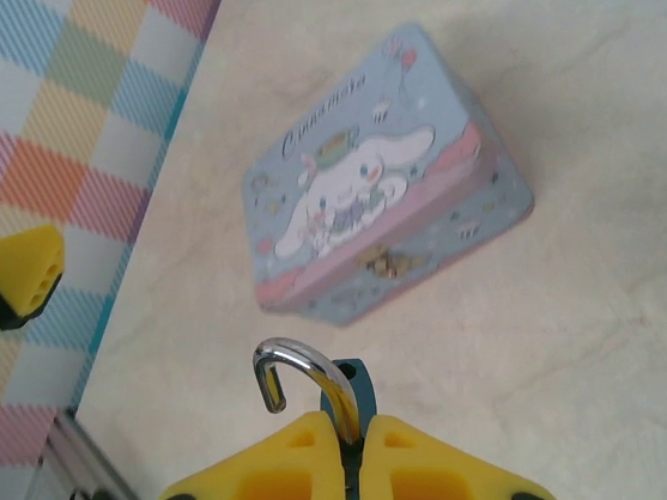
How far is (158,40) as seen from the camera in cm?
74.3

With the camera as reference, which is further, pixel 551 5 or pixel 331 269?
pixel 551 5

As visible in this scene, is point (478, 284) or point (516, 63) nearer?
point (478, 284)

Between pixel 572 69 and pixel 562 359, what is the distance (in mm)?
179

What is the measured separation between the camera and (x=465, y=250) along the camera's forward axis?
29.5 centimetres

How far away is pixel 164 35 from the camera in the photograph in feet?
2.456

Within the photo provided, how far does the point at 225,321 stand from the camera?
1.526ft

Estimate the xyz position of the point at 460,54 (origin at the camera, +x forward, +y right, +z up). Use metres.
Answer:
(0.359, 0.097, 0.149)

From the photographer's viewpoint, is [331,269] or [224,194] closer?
[331,269]

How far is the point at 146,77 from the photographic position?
73.7cm

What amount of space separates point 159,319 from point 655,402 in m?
0.497

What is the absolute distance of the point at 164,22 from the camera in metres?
0.747

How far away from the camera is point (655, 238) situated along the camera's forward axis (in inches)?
9.10

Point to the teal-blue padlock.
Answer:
(358, 380)

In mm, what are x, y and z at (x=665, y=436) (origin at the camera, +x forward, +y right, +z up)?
(204, 150, -84)

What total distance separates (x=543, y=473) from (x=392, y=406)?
0.101 m

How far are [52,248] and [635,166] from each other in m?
0.366

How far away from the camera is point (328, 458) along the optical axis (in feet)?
0.237
